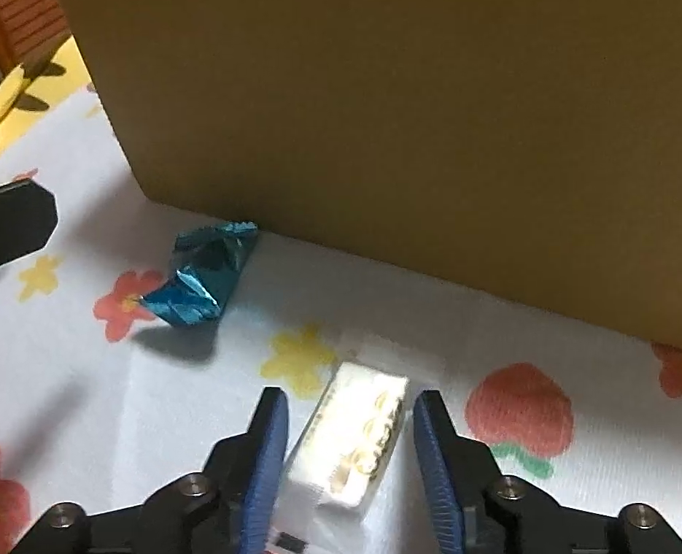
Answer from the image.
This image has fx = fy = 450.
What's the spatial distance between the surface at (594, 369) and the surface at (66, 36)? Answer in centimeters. 77.4cm.
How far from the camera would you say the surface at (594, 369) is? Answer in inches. 5.0in.
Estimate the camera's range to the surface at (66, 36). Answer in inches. 21.1in.
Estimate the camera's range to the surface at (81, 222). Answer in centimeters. 20.4cm.
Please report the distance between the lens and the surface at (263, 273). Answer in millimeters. 168mm.
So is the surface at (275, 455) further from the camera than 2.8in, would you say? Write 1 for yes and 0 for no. 1
